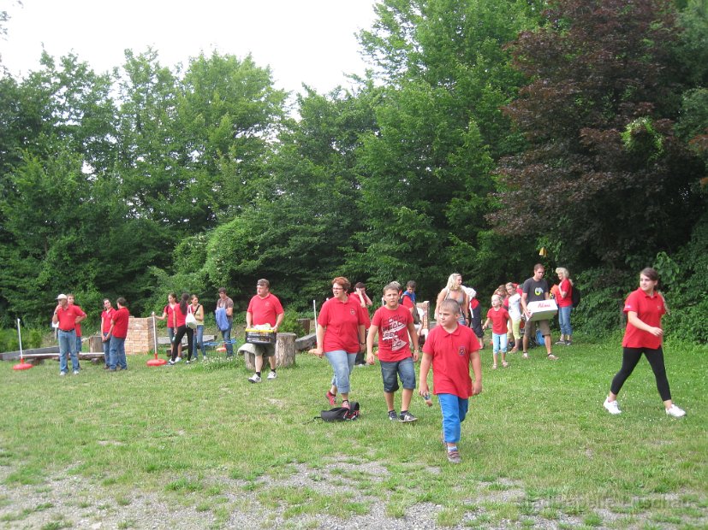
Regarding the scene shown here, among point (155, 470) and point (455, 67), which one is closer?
point (155, 470)

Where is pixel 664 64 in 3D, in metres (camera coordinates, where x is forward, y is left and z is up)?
(15.66, -7.68, 4.96)

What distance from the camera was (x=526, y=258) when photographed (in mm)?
21312

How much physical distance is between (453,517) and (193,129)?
112 ft

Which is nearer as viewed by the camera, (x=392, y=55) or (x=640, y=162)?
(x=640, y=162)

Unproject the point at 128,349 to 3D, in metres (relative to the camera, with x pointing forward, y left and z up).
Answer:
(20.97, 7.45, -2.79)

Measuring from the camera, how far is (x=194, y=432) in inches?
311

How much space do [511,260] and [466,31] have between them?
9.10m

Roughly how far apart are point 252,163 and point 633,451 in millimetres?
30715

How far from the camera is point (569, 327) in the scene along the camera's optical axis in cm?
1514

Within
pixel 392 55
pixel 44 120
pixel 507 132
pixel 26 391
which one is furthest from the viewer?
pixel 44 120

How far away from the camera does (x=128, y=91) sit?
38.8 m

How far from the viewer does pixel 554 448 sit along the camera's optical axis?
632cm

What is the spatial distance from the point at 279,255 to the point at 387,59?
33.9 ft

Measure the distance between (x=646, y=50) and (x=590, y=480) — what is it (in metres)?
13.5

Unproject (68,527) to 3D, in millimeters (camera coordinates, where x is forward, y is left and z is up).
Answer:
(4824, 2170, -2004)

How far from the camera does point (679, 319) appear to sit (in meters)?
14.6

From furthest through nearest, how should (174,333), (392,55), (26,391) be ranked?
(392,55) → (174,333) → (26,391)

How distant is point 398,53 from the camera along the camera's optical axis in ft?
93.9

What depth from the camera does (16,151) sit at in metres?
33.3

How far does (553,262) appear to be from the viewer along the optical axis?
63.7 feet

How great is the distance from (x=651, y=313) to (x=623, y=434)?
62.0 inches

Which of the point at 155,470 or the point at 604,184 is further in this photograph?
the point at 604,184
